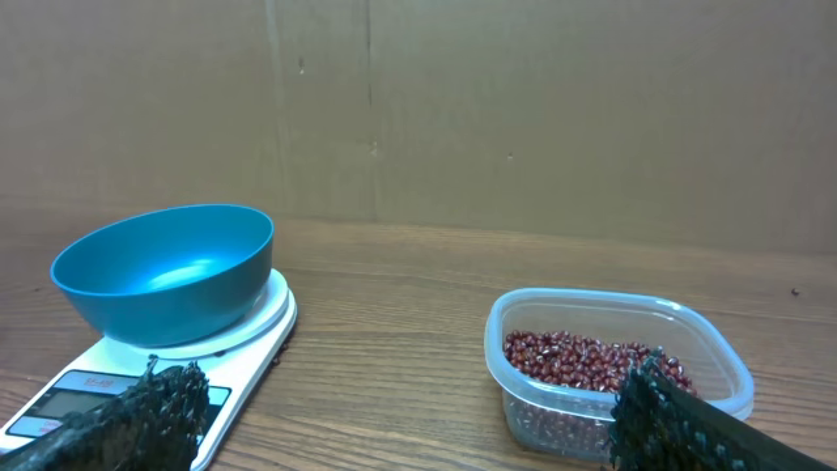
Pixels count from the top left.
**the blue bowl at (161, 276) less than 19 cm from the end effector fingertips**
No

**the white scale at (233, 355) less than 44 cm from the end effector fingertips**
Yes

